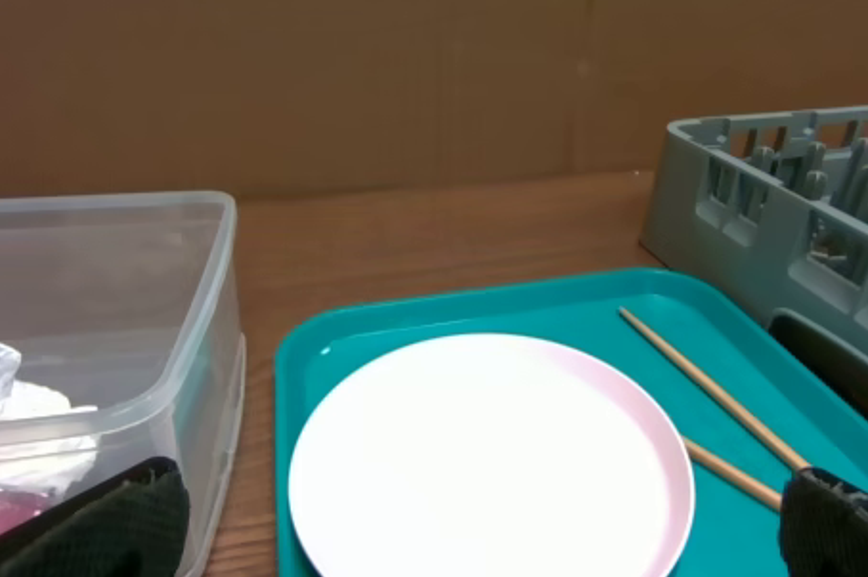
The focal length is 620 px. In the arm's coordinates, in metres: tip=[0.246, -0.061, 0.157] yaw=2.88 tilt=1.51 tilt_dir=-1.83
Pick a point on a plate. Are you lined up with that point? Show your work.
Plate: at (492, 491)
Going straight down, the gripper lands: below the image
Error right in the image ≈ 0.010 m
Error up in the image ≈ 0.140 m
Image right, in the arm's axes = (cos(yaw), sin(yaw)) = (cos(2.88), sin(2.88)) = (-0.966, 0.259)
Image up, in the arm's axes = (-sin(yaw), cos(yaw)) = (-0.259, -0.966)
Move = error right · image right + error up · image up = 0.010 · (-0.966, 0.259) + 0.140 · (-0.259, -0.966) = (-0.046, -0.133) m
Target = tip + move = (0.246, -0.061) + (-0.046, -0.133) = (0.200, -0.194) m
Distance to move = √((-0.046)² + (-0.133)²) = 0.141 m
Lined up (within 0.02 m)? 0.141 ≥ 0.02, so no
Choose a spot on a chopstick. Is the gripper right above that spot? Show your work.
Chopstick: at (742, 415)
Going straight down, the gripper lands: below the image
Error right in the image ≈ 0.150 m
Error up in the image ≈ 0.197 m
Image right, in the arm's axes = (cos(yaw), sin(yaw)) = (cos(2.88), sin(2.88)) = (-0.966, 0.259)
Image up, in the arm's axes = (-sin(yaw), cos(yaw)) = (-0.259, -0.966)
Move = error right · image right + error up · image up = 0.150 · (-0.966, 0.259) + 0.197 · (-0.259, -0.966) = (-0.196, -0.151) m
Target = tip + move = (0.246, -0.061) + (-0.196, -0.151) = (0.050, -0.212) m
Distance to move = √((-0.196)² + (-0.151)²) = 0.247 m
Lined up (within 0.02 m)? 0.247 ≥ 0.02, so no
